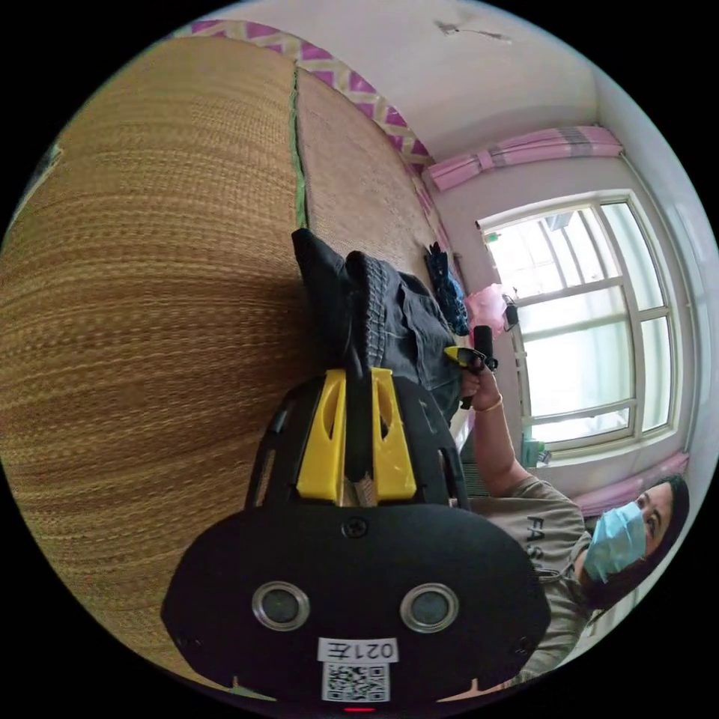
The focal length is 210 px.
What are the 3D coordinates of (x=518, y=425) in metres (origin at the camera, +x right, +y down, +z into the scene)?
(1.511, 0.567, 1.673)

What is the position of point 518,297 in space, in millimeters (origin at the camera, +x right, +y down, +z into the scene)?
(1453, -637, 1590)

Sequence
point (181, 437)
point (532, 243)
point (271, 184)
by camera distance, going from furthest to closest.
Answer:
point (532, 243) → point (271, 184) → point (181, 437)

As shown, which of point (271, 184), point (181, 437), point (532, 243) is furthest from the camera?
point (532, 243)

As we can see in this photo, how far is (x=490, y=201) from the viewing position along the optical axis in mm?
1408

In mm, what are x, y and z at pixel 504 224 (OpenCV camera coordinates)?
(1339, -1336, 1452)

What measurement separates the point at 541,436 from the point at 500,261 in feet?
5.762

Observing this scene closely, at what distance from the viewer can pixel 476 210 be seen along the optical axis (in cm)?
151.6

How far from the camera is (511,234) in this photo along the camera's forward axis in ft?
4.831

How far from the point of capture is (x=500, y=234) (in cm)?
152.1

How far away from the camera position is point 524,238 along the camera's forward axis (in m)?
1.422

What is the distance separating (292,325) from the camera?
0.814 ft

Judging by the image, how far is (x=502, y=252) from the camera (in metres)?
1.571

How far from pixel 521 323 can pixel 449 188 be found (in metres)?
1.521

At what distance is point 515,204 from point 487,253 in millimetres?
609

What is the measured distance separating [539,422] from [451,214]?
220.7 centimetres

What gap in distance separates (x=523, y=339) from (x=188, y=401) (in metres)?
2.251

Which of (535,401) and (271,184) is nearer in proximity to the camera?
(271,184)

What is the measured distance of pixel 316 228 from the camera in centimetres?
31.6

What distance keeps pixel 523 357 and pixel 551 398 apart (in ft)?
1.706

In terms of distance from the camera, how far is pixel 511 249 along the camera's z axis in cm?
152.5

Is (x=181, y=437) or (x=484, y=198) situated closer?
(x=181, y=437)
